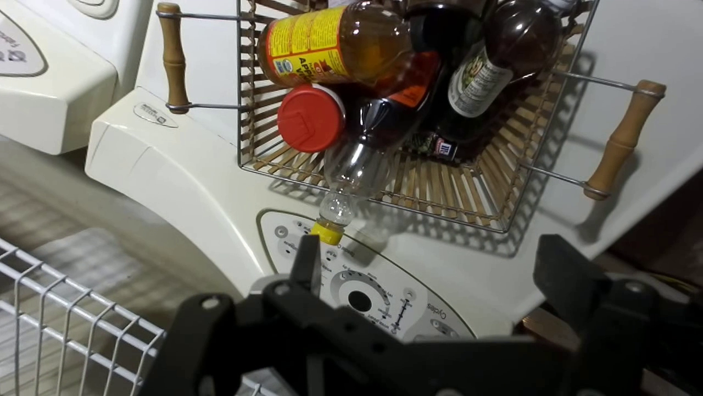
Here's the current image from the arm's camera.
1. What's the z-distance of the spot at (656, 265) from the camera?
59.9 inches
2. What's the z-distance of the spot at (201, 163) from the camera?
22.0 inches
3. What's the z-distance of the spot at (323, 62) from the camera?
14.9 inches
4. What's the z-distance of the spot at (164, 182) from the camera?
22.1 inches
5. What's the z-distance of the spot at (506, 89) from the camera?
16.6 inches
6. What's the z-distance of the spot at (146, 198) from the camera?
23.0 inches
